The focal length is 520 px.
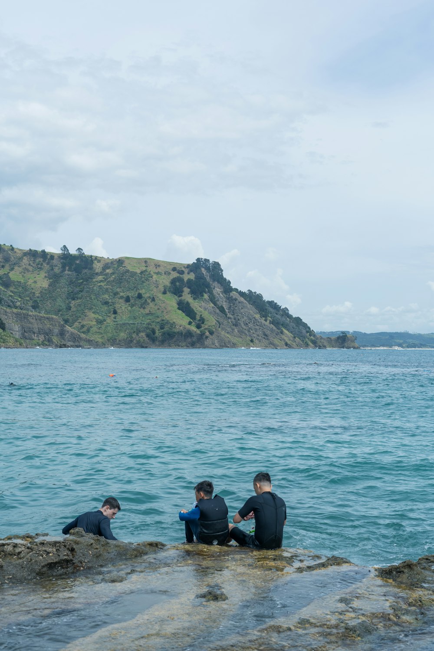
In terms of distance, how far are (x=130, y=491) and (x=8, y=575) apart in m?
7.63

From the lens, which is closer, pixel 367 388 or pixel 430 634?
pixel 430 634

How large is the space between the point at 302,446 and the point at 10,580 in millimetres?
16361

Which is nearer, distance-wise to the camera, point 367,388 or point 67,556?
point 67,556

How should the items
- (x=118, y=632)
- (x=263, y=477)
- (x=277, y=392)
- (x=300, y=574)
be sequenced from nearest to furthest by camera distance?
(x=118, y=632) → (x=300, y=574) → (x=263, y=477) → (x=277, y=392)

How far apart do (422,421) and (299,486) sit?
17477mm

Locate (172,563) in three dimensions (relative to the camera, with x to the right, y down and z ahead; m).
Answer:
(-0.79, 4.16, 9.04)

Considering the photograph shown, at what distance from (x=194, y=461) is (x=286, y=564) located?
10.8 metres

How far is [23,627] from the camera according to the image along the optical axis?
20.2 feet

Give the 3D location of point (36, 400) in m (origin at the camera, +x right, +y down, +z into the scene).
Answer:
(-13.27, 5.54, 38.03)

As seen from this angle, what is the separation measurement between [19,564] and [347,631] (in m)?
5.30

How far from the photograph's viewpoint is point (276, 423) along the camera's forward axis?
29359mm

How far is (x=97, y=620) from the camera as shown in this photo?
6.42 metres

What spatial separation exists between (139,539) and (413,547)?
6.14m

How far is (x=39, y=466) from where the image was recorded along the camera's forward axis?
1858 centimetres

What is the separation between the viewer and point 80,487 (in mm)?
15992

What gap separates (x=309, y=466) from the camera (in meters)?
18.9

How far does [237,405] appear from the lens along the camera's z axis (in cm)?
3750

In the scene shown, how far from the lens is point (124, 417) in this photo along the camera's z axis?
101 ft

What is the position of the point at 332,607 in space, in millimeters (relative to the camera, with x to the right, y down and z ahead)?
(1566, 3837, 7023)

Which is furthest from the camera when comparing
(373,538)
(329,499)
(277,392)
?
(277,392)

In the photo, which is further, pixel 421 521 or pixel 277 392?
pixel 277 392

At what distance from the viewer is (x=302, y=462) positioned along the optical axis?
64.0 feet
